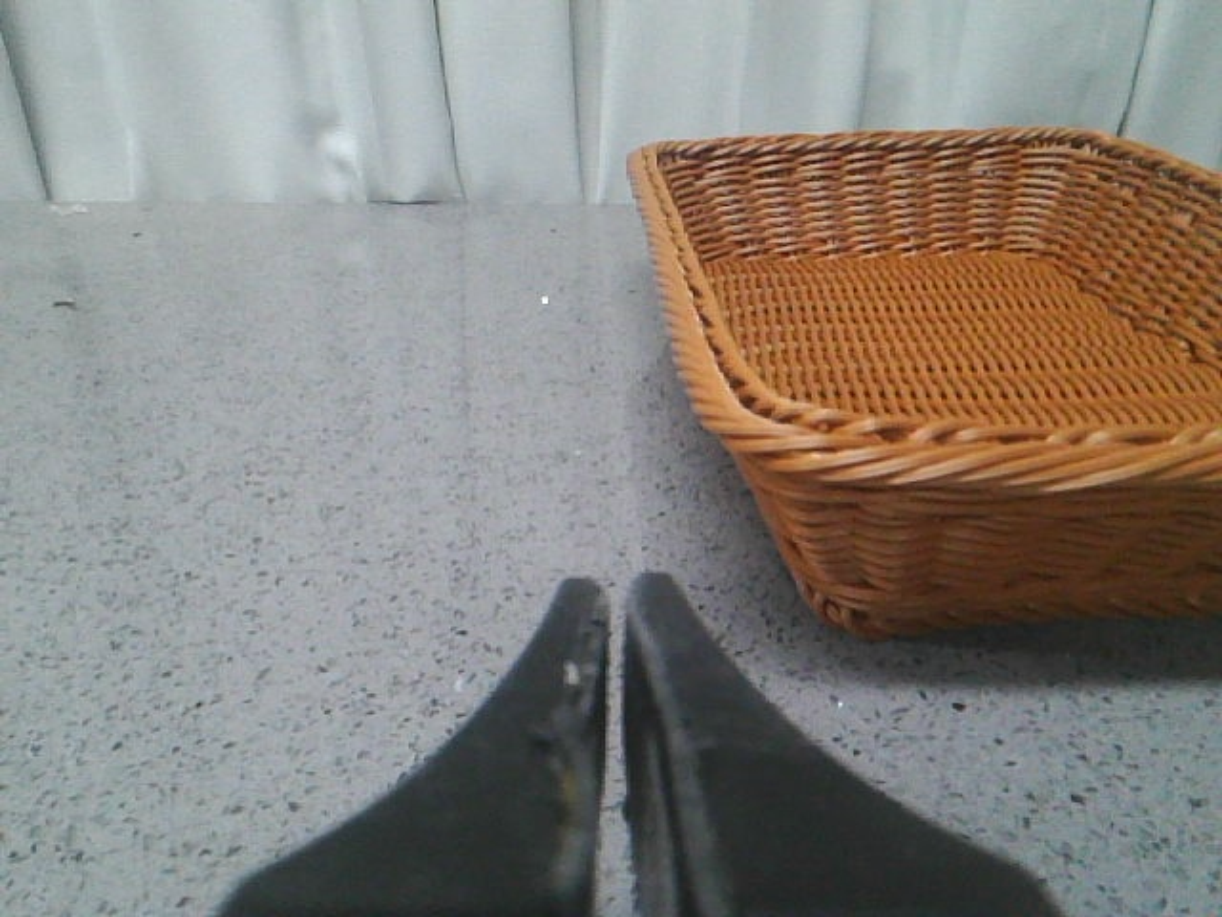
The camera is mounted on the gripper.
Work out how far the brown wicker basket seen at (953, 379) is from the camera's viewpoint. 34.3 centimeters
